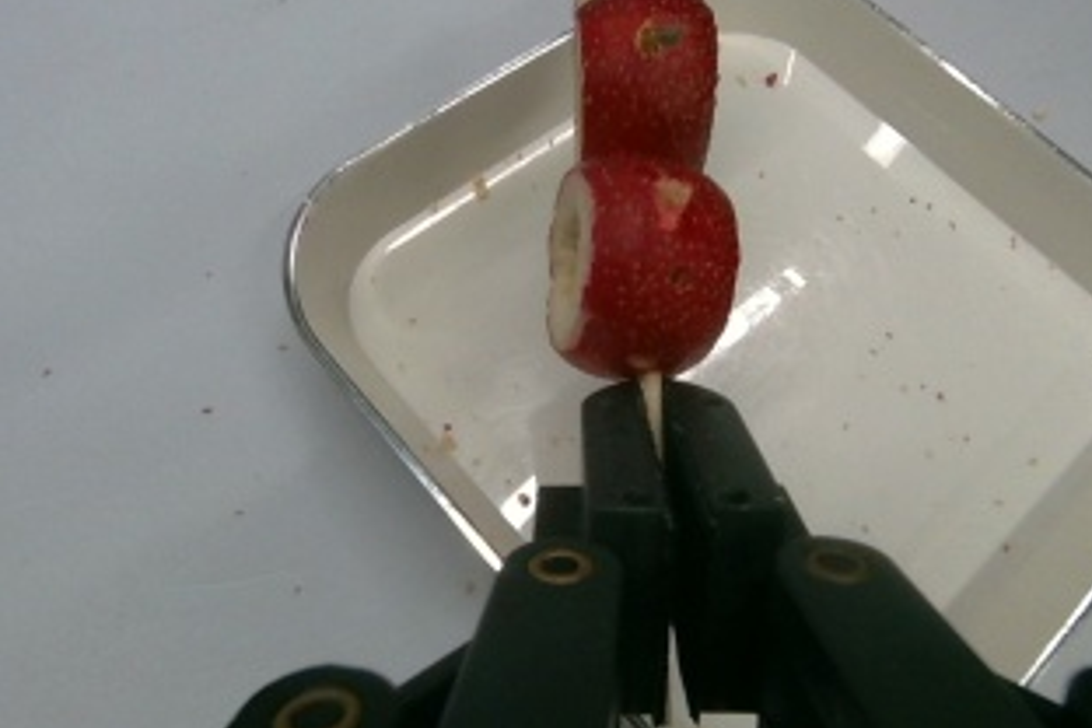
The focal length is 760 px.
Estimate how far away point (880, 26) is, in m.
0.176
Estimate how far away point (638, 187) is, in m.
0.089
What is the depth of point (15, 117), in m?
0.168
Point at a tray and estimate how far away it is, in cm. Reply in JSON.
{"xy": [974, 362], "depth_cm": 16.1}
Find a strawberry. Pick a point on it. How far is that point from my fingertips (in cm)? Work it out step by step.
Where the fingertips would meet: at (640, 446), depth ≈ 11.2 cm
Strawberry: at (645, 243), depth ≈ 8.8 cm
Forward = object depth - fingertip depth = 8.8 - 11.2 = -2.4 cm
Right of the fingertips ≈ -0.2 cm
Down from the fingertips ≈ -2.5 cm
Distance = sqrt(forward^2 + right^2 + down^2) = sqrt((-2.4)^2 + (-0.2)^2 + (-2.5)^2) = 3.5 cm
